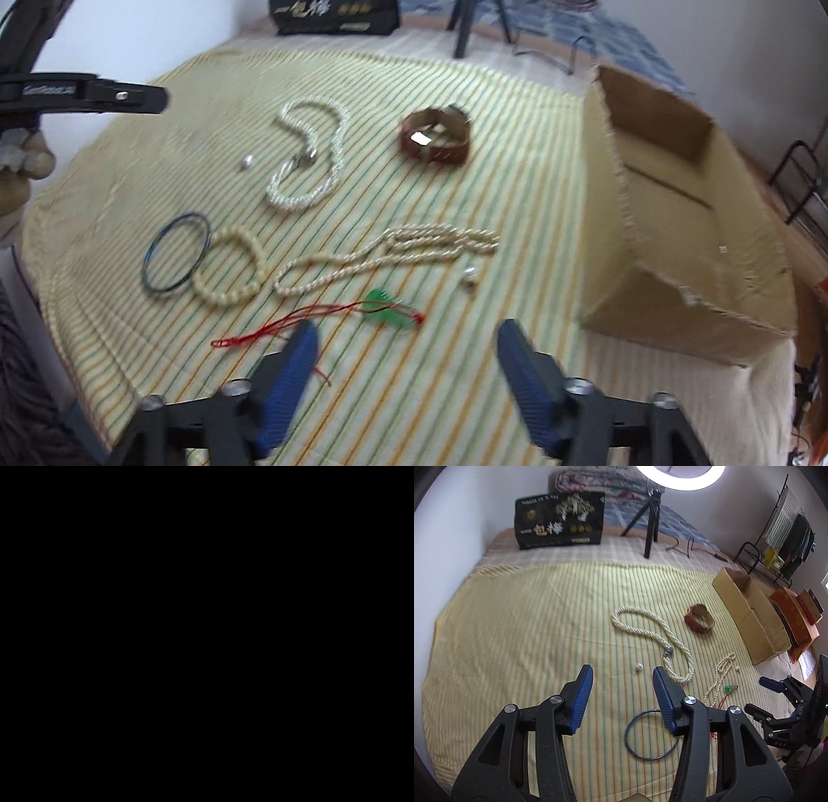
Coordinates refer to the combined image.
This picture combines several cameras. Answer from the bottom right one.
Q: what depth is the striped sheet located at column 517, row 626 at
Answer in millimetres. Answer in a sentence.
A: The striped sheet located at column 517, row 626 is at a depth of 207 mm.
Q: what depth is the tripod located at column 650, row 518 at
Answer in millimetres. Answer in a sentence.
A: The tripod located at column 650, row 518 is at a depth of 343 mm.
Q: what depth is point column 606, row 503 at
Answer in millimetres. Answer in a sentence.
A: Point column 606, row 503 is at a depth of 798 mm.
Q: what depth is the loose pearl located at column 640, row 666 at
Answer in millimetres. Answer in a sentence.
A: The loose pearl located at column 640, row 666 is at a depth of 211 mm.
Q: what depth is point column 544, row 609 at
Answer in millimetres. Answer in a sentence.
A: Point column 544, row 609 is at a depth of 234 mm.
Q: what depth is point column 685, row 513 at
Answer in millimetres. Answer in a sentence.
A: Point column 685, row 513 is at a depth of 1287 mm.
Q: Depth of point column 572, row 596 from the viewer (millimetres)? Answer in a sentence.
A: Point column 572, row 596 has a depth from the camera of 262 mm.
